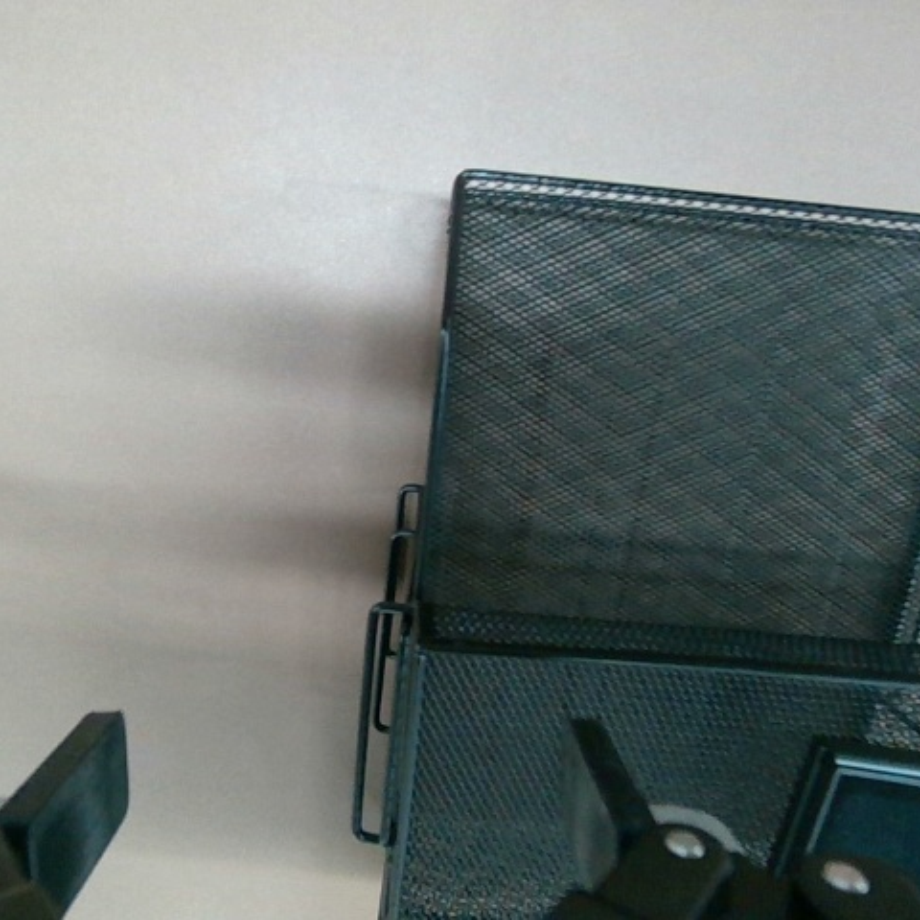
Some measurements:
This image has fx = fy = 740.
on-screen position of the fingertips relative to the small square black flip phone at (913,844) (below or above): Above.
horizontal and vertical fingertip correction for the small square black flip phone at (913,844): Right 17.7 cm and down 7.1 cm.
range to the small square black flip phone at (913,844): 23.7 cm.
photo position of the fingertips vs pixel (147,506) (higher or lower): Lower.
